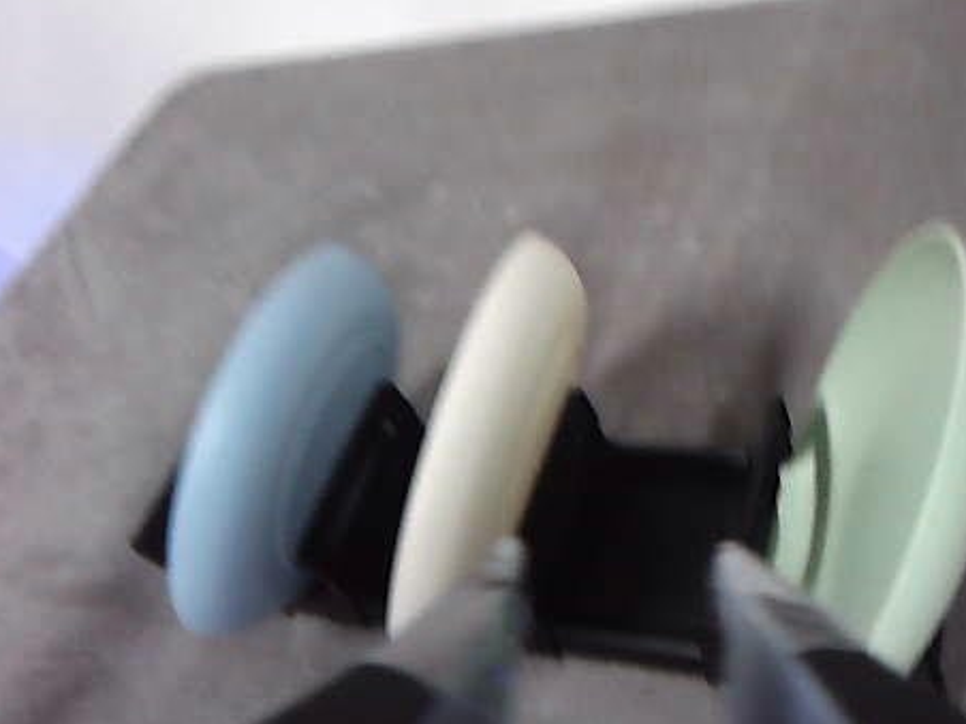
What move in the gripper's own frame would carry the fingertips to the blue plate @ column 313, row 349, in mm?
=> 133 mm to the left, 63 mm down, 281 mm forward.
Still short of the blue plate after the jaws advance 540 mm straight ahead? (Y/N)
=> N.
